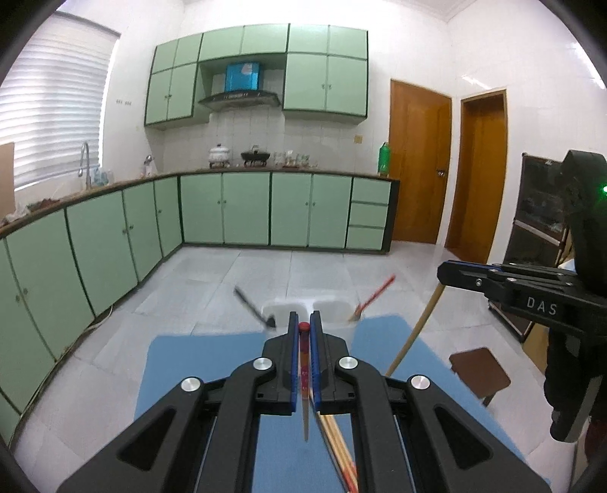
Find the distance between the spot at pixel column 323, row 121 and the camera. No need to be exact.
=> Approx. 7 feet
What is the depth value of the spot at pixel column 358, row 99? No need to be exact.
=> Approx. 6 feet
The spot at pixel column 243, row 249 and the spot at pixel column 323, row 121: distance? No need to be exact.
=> Approx. 5 feet
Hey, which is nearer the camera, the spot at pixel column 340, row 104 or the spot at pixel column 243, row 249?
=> The spot at pixel column 340, row 104
